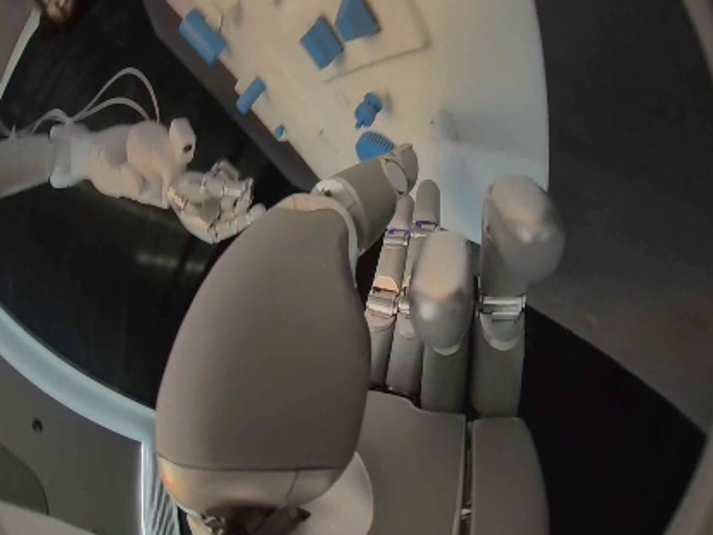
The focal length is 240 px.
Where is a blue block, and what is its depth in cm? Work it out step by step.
Location: (323, 45)
Edge pixels: (311, 28), (333, 59)
Size in the image = √((333 − 311)² + (59 − 28)²) = 38 px
Actual size ≈ 2.1 cm
Depth = focal length × actual size / size in the image = 240 × 2.1 / 38 = 13.3 cm
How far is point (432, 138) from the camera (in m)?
0.155
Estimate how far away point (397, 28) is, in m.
0.095
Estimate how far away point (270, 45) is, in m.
0.191
